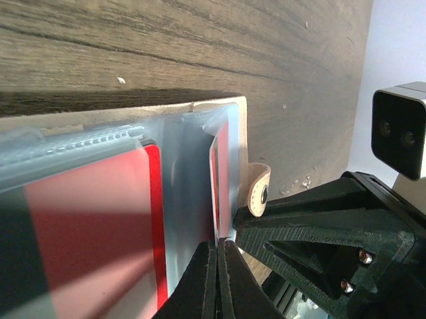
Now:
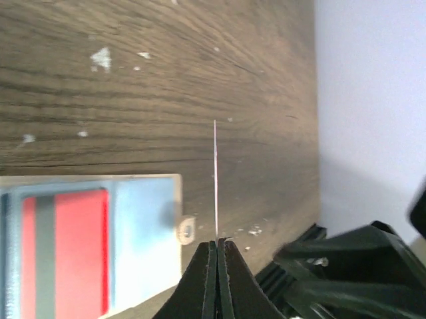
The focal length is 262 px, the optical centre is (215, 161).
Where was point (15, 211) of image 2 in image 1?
out of view
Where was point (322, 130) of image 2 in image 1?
[365, 65]
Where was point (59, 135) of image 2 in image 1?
out of view
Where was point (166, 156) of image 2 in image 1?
[239, 64]
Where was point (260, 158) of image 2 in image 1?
[322, 89]
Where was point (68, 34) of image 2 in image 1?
out of view
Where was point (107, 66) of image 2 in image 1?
out of view
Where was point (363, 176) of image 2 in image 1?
hidden
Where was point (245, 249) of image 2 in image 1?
hidden
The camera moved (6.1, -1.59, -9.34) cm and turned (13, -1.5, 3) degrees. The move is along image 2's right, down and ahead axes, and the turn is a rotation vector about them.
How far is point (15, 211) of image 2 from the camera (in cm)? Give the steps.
In image 1: out of view, so can't triangulate
Depth: about 13.8 cm
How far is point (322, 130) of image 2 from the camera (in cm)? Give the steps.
In image 1: (365, 65)
Lens distortion: small
Corrected for the turn = (365, 65) rotated by (-13, 1.5, -3) degrees = (362, 120)
Parallax in x = 362 - 322 = 40 px
Pixels from centre = 362 - 215 = 147 px
Depth = (focal length * move right - pixels from centre * move ahead) / parallax = (262 * 6.1 - 147 * (-9.34)) / 40 = (1598.2 - (-1372.98)) / 40 = 2971.18 / 40 = 74.3 cm
